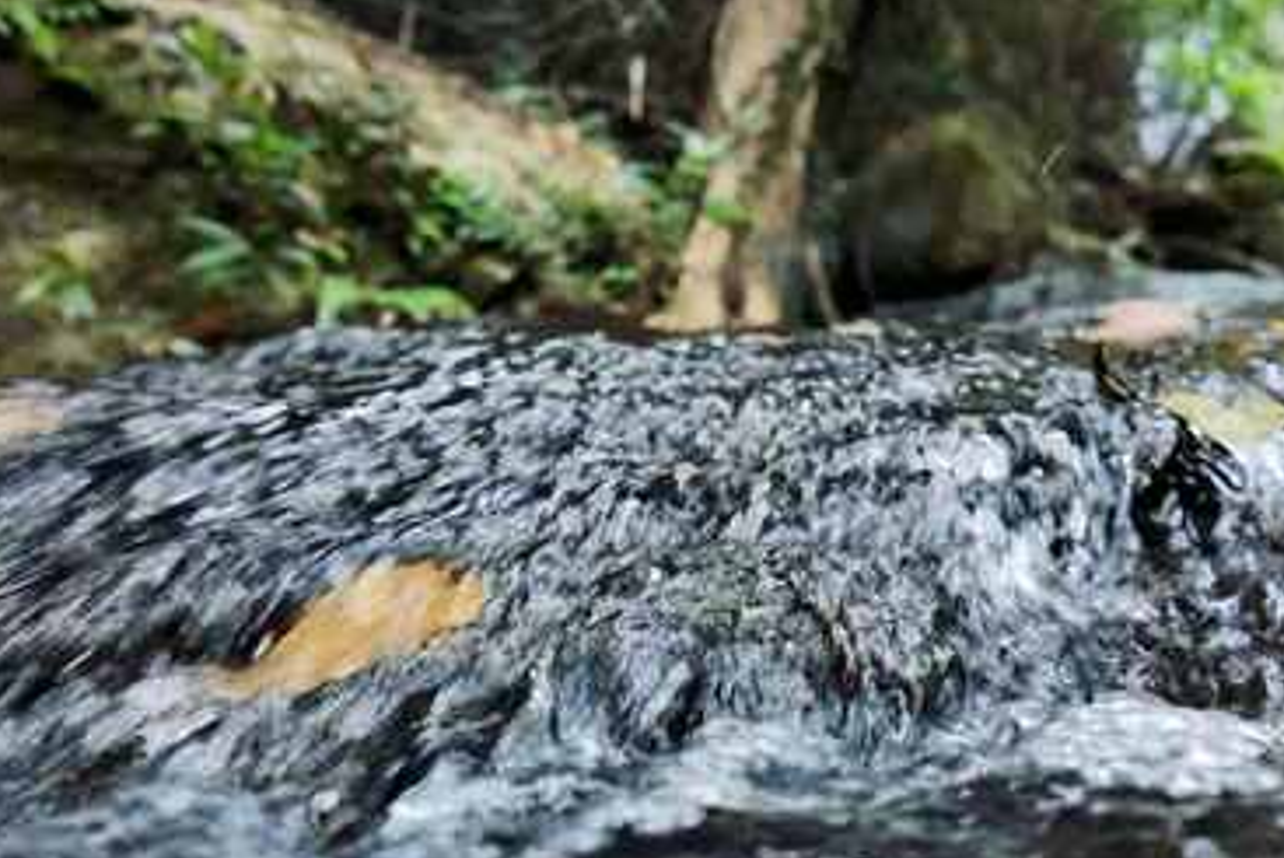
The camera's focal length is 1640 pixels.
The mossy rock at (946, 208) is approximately 2.0 ft in width.
